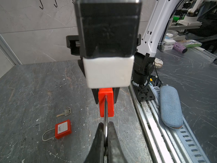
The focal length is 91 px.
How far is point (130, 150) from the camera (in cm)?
26.0
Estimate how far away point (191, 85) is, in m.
0.410
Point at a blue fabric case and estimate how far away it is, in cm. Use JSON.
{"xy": [170, 105], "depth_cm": 31.2}
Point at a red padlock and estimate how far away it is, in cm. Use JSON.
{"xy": [105, 103], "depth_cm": 11.1}
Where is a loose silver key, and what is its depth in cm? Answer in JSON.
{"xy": [66, 113], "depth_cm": 34.8}
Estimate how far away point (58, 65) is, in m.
0.589
